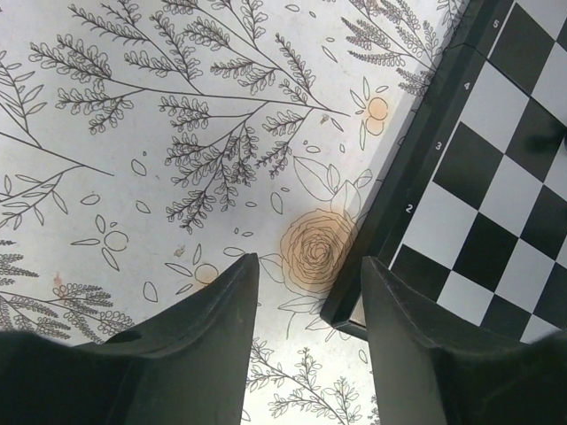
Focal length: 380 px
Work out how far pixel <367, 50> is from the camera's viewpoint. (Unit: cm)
Roughly 17.1 centimeters
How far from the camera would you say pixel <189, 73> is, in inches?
Roughly 6.0 inches
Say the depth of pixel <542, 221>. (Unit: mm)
Roughly 189 millimeters
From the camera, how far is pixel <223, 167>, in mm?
Roughly 160 millimeters
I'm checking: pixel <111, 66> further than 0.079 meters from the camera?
Yes
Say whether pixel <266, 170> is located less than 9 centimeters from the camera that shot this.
No
